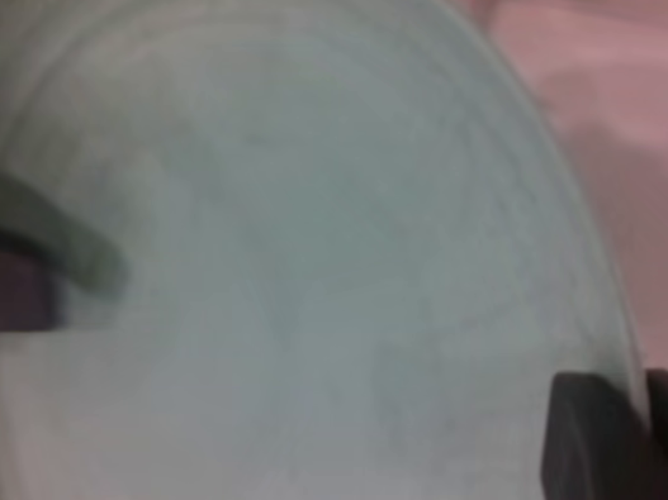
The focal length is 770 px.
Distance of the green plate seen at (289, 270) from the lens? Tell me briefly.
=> 16.4 cm or so.
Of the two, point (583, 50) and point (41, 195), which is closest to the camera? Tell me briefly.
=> Point (41, 195) is nearer.
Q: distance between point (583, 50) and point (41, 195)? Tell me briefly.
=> They're about 19.8 cm apart.
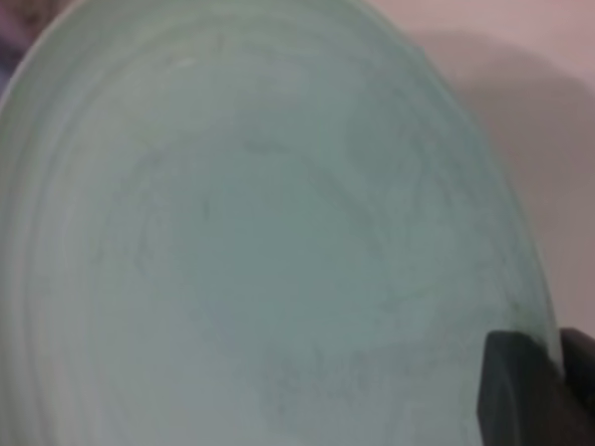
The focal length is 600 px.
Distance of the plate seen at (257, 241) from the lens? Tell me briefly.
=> 16.4 cm or so.
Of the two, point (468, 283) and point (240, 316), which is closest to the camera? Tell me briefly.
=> Point (468, 283) is nearer.
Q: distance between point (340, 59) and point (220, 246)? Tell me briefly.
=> They're about 6.0 cm apart.
